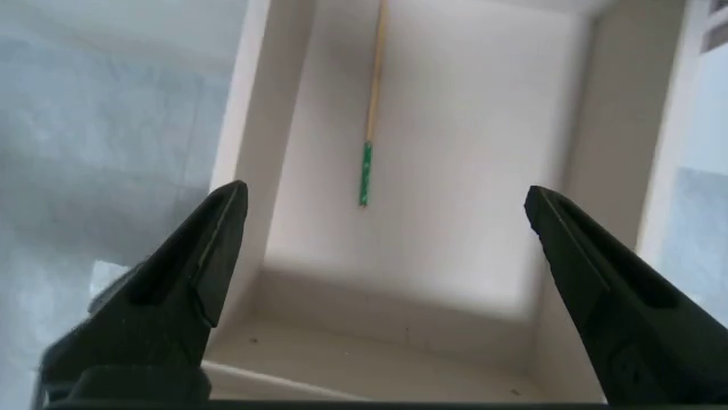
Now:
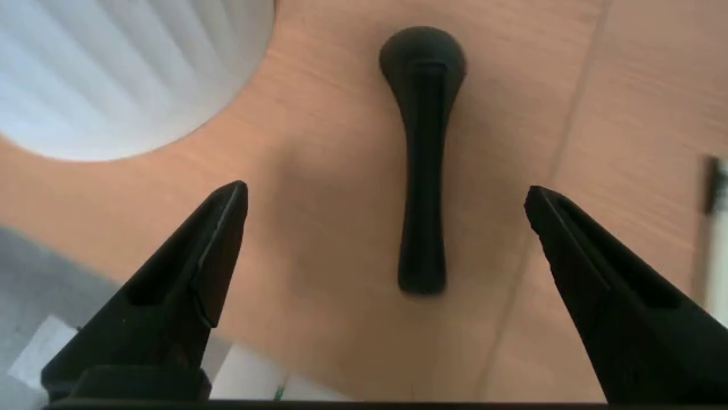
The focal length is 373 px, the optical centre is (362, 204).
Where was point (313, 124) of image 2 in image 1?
out of view
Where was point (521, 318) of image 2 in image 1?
out of view
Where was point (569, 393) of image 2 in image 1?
out of view
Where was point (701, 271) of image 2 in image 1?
out of view
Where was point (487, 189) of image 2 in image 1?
out of view
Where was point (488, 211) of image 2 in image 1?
out of view
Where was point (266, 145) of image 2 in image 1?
out of view
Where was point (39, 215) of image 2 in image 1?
out of view
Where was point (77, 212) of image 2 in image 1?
out of view
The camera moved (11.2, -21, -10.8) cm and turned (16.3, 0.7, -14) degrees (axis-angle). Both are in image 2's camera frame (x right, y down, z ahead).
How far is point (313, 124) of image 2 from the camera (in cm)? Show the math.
Same point in image 1: out of view, so can't triangulate
Estimated depth ≈ 22.1 cm
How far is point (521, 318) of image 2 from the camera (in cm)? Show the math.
Same point in image 1: out of view, so can't triangulate
Estimated depth ≈ 19.3 cm
